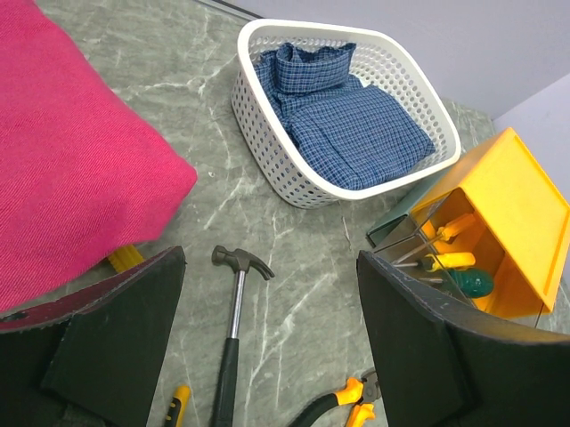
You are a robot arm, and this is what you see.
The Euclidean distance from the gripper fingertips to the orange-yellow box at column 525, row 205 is 0.420 meters.
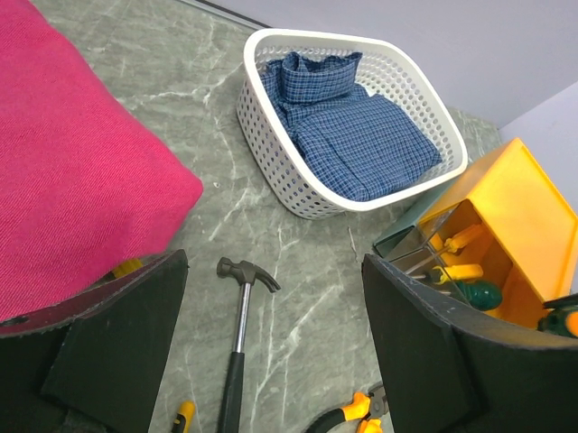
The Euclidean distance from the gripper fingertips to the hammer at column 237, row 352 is 0.197 meters.
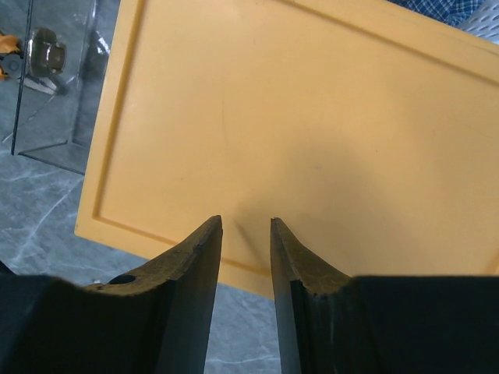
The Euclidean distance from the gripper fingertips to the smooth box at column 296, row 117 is 0.058 meters.
